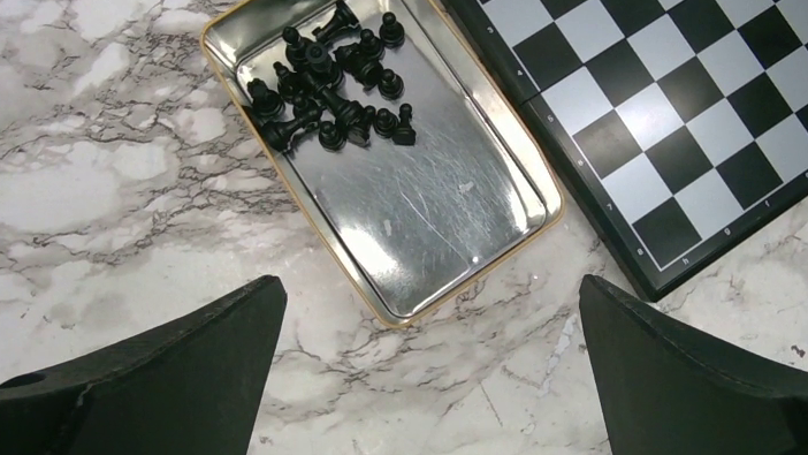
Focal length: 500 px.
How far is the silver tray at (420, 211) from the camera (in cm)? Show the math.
Real span ≈ 13.1 cm
Edge pixels: (289, 187), (476, 62)
Apparent span = √((476 − 289)² + (187 − 62)²) = 225 px
Depth = focal length × real span ÷ apparent span = 500 × 13.1 ÷ 225 = 29.1 cm
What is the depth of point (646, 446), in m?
0.10
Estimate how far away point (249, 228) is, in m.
0.30
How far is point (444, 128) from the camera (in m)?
0.31
